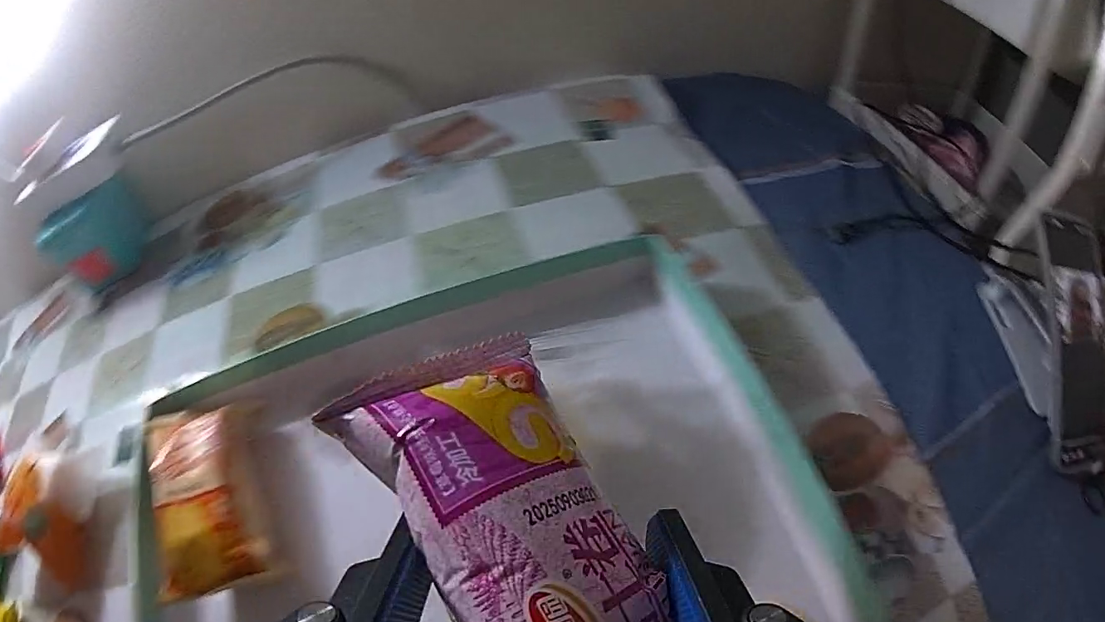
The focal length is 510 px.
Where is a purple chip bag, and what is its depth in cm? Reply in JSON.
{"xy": [556, 599], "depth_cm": 8.7}
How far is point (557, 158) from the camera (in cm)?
34.2
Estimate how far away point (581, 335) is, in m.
0.260
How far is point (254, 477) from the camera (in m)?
0.217
